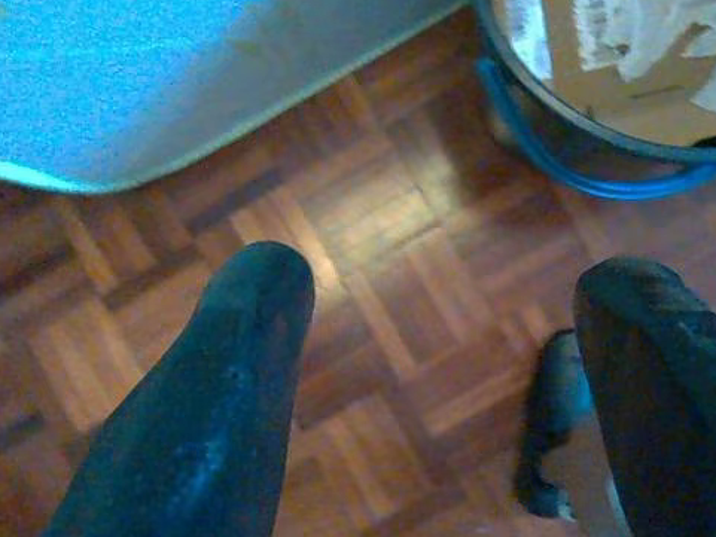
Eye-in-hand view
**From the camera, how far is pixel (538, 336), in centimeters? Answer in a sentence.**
Looking through the camera, pixel (538, 336) is about 63.8 cm away.

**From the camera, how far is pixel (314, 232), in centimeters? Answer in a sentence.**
Looking through the camera, pixel (314, 232) is about 67.1 cm away.

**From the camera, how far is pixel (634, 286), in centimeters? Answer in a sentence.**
Looking through the camera, pixel (634, 286) is about 8.5 cm away.

